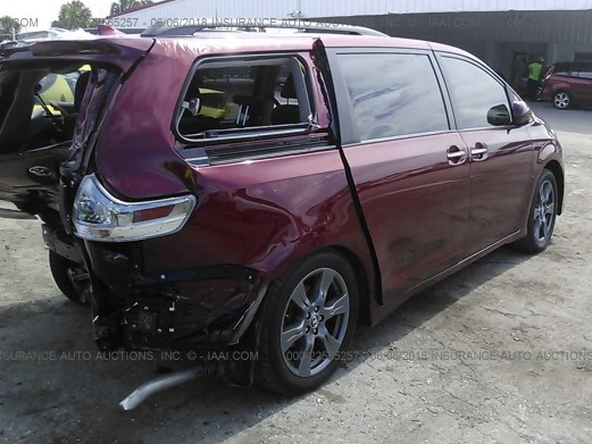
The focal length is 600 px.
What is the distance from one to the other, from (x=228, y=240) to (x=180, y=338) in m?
0.51

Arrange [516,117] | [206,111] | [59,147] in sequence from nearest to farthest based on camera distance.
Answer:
[206,111] → [59,147] → [516,117]

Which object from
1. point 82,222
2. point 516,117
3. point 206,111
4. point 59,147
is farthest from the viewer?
point 516,117

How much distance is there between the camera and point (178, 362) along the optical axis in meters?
3.48

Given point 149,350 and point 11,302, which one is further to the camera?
point 11,302

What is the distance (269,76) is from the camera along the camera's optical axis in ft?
10.3

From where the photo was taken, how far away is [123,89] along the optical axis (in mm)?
2568

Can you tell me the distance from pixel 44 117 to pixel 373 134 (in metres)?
2.36

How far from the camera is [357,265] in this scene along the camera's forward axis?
3401 mm

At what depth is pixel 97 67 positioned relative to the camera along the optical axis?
8.92 ft

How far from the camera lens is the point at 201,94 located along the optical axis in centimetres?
305

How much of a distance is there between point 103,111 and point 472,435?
2.27 metres

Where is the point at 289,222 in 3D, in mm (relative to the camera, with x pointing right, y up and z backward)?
(-33, 0, -2891)

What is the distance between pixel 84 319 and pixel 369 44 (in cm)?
261

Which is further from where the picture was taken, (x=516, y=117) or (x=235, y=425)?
(x=516, y=117)

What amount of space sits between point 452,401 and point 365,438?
589 mm

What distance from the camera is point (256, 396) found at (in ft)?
10.5

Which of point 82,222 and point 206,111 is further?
point 206,111

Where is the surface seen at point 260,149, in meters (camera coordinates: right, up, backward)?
(-0.17, 0.35, -2.91)

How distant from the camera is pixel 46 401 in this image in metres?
3.11

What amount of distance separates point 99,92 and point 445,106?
2.38m

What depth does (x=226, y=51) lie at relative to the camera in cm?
284

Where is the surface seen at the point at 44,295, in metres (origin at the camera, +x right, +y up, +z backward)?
(-1.90, -0.56, -4.47)
